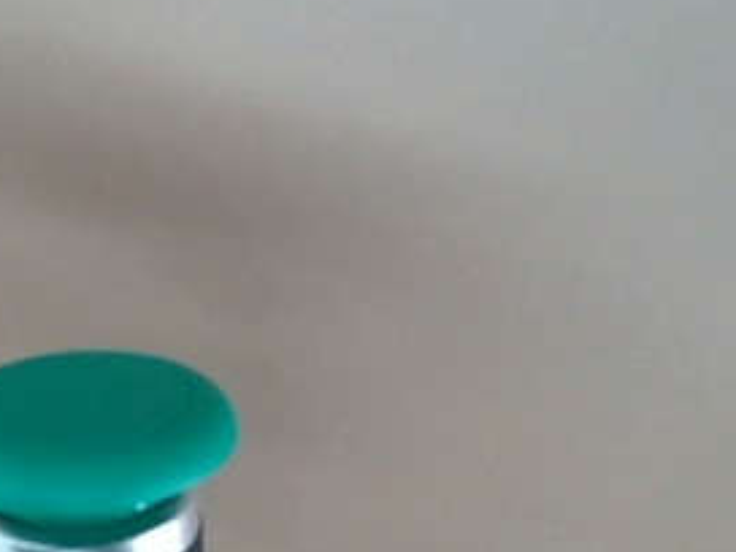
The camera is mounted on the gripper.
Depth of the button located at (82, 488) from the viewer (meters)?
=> 0.119 meters.
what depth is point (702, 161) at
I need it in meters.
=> 0.354 meters.
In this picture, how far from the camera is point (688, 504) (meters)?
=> 0.388 meters.
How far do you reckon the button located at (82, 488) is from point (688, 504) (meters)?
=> 0.310 meters.
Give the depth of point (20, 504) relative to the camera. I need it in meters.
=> 0.118 meters.
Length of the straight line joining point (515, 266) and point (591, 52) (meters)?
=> 0.070 meters.
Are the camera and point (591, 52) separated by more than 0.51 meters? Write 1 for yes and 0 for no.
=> 0
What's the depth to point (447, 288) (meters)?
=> 0.358 meters.
